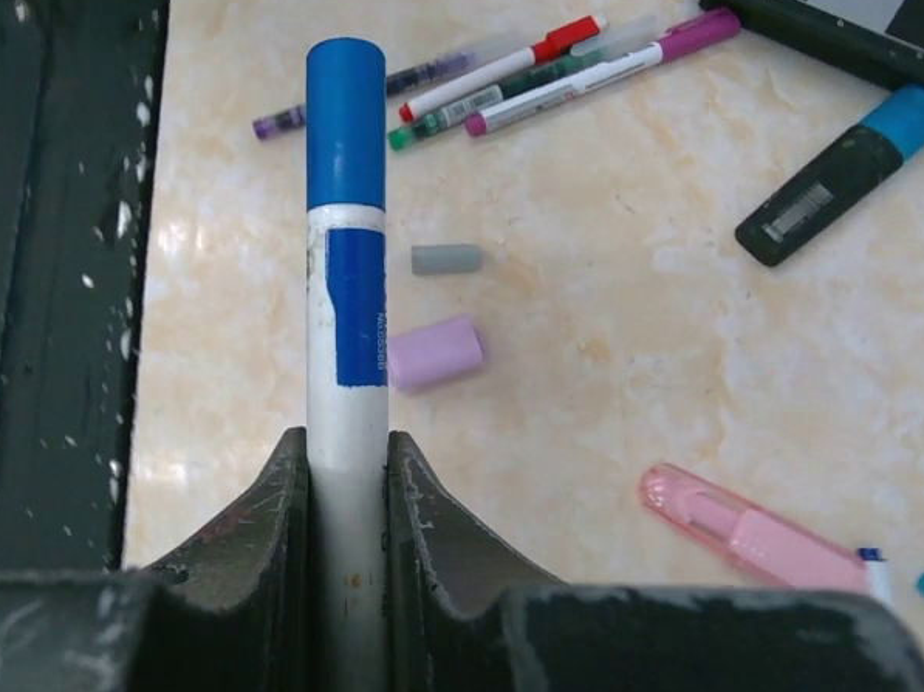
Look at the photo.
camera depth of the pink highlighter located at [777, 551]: 25.3 cm
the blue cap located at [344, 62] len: 3.1 cm
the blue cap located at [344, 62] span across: 1.4 cm
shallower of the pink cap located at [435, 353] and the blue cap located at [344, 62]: The blue cap
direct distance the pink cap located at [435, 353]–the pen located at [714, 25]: 21.3 cm
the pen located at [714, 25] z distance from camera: 31.9 cm
